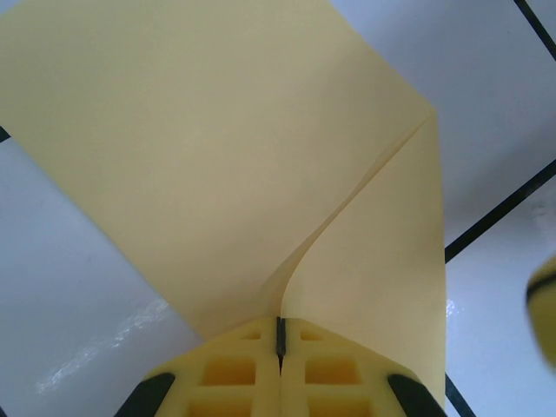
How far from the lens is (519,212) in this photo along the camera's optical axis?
0.11 m

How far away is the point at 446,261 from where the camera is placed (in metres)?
0.10

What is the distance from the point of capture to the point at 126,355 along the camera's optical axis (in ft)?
0.30

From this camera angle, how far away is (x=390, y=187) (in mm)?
104

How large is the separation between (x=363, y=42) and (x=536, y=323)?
89mm

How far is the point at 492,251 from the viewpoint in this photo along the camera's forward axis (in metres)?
0.11

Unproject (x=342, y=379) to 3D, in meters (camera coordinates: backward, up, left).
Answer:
(-0.073, -0.036, -0.014)

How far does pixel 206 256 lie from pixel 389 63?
0.08 m

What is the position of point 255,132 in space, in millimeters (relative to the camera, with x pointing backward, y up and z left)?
(-100, 23, 6)

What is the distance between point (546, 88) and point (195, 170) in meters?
0.12

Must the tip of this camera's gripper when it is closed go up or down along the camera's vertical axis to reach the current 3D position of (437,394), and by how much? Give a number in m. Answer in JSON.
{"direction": "down", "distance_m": 0.020}

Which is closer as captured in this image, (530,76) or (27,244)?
(27,244)

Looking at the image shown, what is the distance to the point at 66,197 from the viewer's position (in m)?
0.09

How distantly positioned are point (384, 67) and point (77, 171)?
0.10 meters

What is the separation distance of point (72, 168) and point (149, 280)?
37mm

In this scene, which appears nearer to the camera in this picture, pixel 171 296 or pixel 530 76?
pixel 171 296

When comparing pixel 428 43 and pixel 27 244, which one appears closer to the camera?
pixel 27 244

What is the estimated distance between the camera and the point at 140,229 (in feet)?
0.31

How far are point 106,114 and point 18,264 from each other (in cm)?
4.6

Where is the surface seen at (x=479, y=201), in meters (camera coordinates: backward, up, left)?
(-0.108, 0.003, -0.064)

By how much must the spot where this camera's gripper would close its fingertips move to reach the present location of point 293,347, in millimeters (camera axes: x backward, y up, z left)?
(20, 5, -2)

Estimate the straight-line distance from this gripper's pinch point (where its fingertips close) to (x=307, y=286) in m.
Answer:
0.01

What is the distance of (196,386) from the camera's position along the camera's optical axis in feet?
0.20

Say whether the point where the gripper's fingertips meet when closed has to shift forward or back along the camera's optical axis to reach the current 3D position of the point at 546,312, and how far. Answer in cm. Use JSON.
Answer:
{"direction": "back", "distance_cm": 3.5}

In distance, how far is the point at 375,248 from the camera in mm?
101
